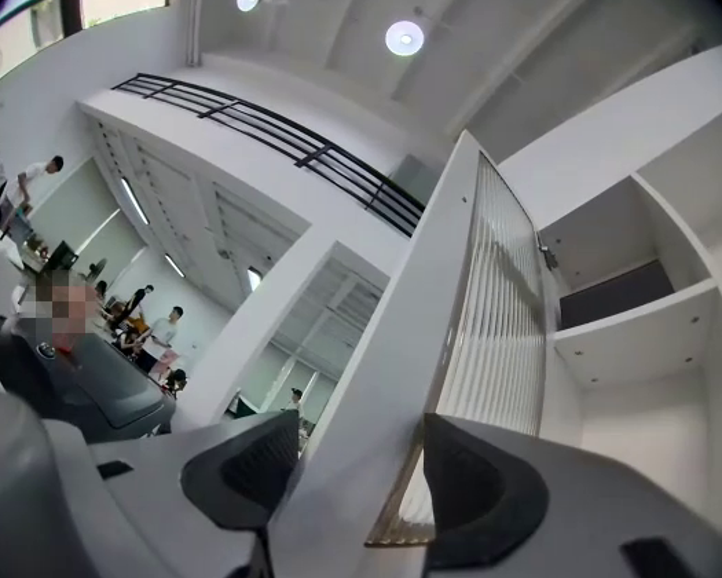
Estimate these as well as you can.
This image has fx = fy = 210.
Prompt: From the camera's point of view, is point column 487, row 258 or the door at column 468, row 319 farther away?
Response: Point column 487, row 258

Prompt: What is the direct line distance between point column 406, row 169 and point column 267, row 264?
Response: 2.82m

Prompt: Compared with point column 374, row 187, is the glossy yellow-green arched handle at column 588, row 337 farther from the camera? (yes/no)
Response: Not in the image

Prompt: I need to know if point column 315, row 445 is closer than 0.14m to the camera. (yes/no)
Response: Yes

